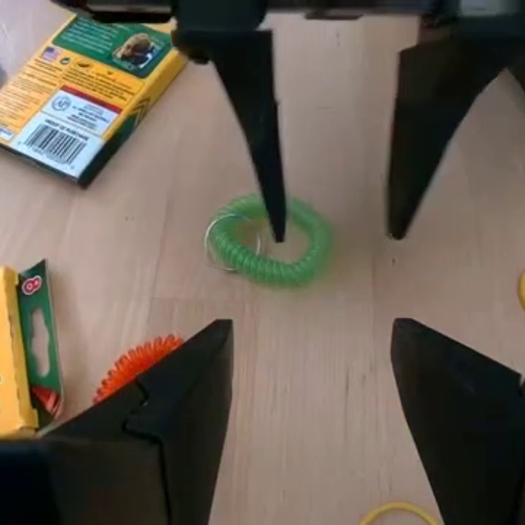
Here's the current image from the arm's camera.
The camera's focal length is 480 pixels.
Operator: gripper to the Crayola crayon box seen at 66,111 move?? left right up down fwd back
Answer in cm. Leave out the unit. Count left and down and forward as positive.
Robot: [+11.4, -4.2, +15.1]
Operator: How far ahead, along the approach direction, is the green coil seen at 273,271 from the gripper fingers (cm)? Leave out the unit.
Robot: 8.8
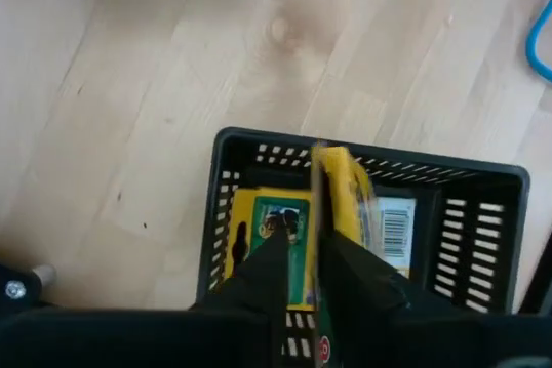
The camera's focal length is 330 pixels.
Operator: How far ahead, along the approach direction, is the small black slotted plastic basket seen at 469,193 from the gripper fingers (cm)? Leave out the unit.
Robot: 8.0
